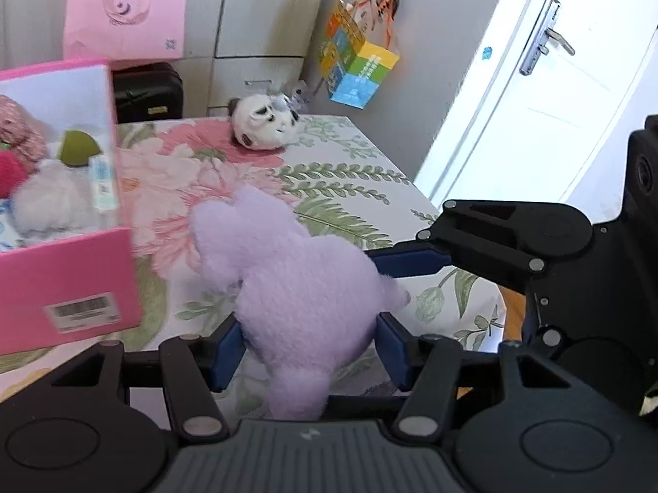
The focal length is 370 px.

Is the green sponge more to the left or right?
left

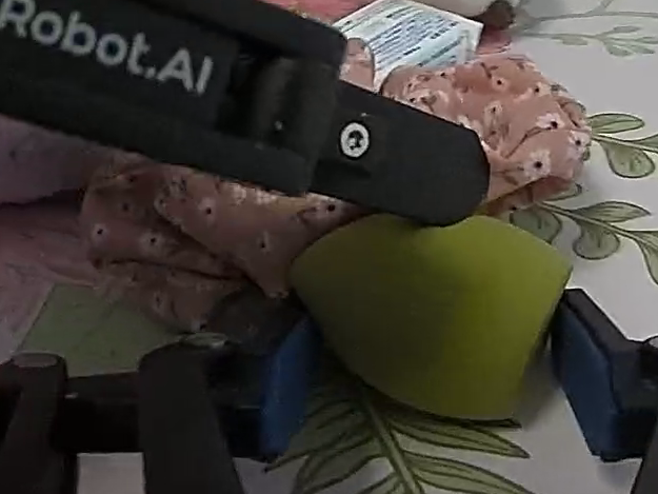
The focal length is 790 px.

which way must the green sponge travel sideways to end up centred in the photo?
left

